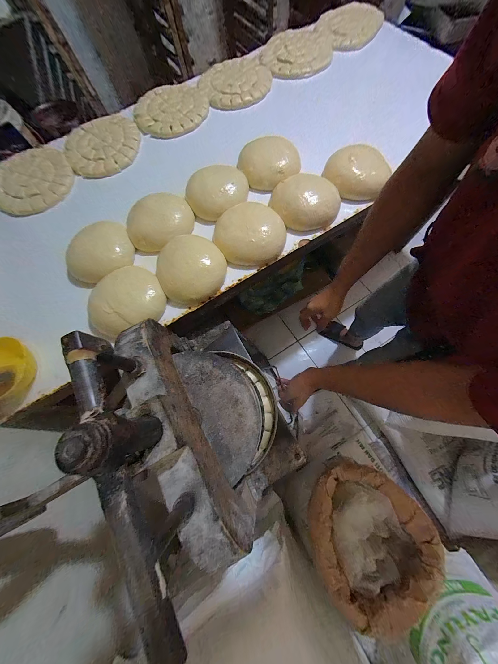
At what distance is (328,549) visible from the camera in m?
0.539

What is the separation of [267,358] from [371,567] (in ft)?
3.116

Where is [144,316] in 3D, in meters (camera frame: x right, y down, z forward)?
(-0.276, -0.041, 0.579)

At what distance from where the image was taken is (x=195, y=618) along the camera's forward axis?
442 millimetres

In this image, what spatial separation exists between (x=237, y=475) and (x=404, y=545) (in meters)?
0.533

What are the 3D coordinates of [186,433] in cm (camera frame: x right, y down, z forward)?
(-9.2, 15.0, 32.4)

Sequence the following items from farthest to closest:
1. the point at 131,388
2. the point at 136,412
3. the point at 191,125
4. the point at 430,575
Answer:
1. the point at 191,125
2. the point at 430,575
3. the point at 131,388
4. the point at 136,412

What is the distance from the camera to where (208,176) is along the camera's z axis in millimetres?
670

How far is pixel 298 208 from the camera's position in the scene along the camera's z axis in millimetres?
645

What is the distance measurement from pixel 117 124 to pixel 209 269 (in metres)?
0.787

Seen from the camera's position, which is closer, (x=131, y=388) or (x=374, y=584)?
(x=131, y=388)

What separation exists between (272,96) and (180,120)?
1.323 feet

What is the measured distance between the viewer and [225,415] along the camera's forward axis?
445 mm

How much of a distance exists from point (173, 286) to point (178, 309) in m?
0.068

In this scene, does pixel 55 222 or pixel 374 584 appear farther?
pixel 55 222

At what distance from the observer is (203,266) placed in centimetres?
60.3

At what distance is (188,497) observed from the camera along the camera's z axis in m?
0.283

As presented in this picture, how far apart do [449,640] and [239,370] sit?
80.6 cm

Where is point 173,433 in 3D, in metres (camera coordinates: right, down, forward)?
(-0.099, 0.133, 0.287)

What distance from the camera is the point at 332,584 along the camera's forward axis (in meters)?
0.513

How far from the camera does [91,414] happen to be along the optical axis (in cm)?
20.2

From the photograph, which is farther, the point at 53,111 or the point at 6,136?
the point at 53,111

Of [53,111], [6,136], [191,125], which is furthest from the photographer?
[53,111]
